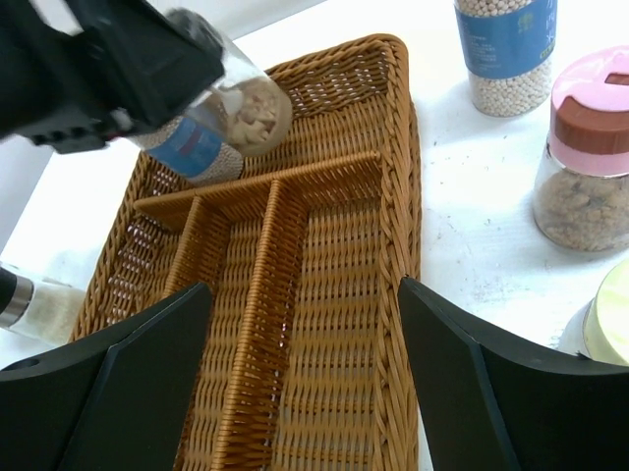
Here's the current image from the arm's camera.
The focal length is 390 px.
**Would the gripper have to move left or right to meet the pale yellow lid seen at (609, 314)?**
Should be right.

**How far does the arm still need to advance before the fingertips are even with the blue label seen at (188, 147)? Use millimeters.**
208 millimeters along the approach axis.

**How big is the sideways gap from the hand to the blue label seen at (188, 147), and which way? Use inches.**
4.3 inches to the left, roughly.

